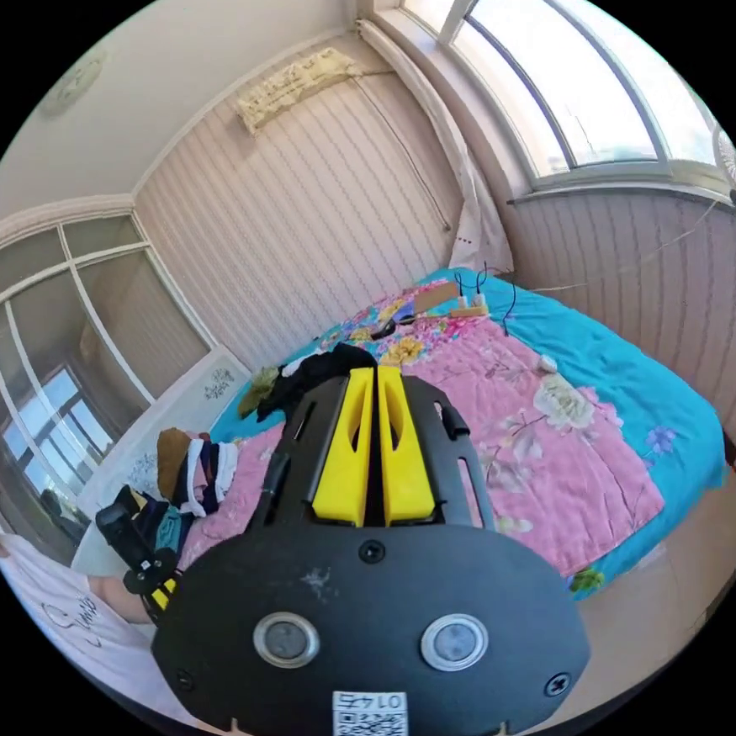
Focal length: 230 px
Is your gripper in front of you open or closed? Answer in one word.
Closed
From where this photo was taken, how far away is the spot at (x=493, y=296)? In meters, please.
0.96m
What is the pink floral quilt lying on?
The bed with the blue sheet
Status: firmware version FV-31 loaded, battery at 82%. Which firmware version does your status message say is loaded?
FV-31
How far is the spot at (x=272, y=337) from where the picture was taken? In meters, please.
2.07m
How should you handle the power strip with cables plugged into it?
Grasp it gently by its body and avoid pulling on the plugged-in cables.
